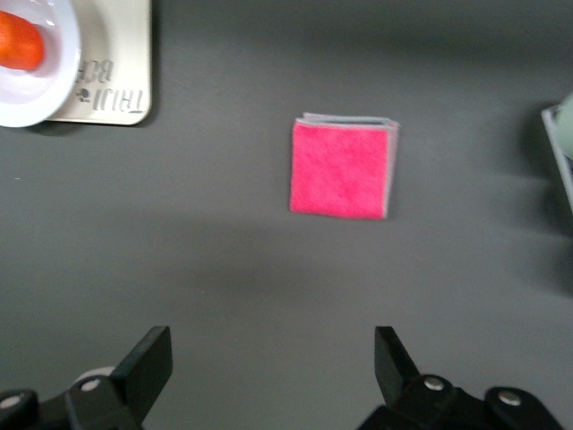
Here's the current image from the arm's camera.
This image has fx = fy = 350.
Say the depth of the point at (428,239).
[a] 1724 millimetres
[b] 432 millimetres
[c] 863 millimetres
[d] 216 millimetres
[b]
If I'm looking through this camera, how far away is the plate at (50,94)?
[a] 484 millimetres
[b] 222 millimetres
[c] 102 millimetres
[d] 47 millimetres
[a]
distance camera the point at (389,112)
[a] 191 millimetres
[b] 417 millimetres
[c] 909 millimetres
[b]
